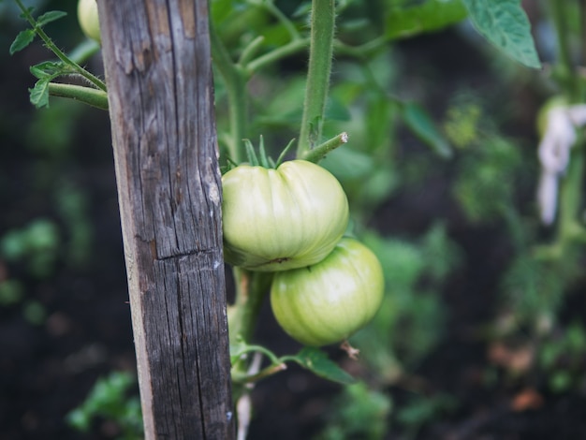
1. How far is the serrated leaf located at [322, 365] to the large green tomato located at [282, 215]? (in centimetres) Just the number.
13.8
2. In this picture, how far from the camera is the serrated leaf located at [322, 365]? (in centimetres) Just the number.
68.0
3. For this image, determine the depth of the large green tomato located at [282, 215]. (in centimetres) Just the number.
59.4
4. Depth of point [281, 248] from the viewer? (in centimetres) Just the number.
60.1
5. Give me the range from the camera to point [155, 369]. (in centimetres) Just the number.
63.1
